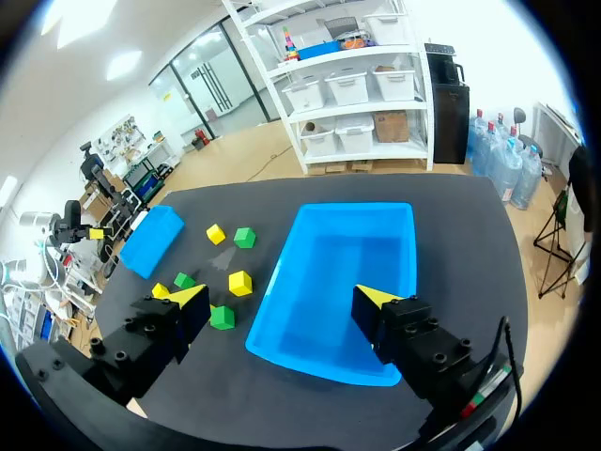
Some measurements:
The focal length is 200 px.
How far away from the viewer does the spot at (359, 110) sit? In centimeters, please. 118.5 centimeters.
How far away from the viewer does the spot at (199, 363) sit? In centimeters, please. 25.4 centimeters.
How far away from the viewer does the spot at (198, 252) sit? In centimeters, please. 45.2 centimeters.
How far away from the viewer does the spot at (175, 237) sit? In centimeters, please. 52.9 centimeters.
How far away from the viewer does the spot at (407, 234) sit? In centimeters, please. 22.7 centimeters.
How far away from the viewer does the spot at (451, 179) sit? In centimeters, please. 31.4 centimeters.
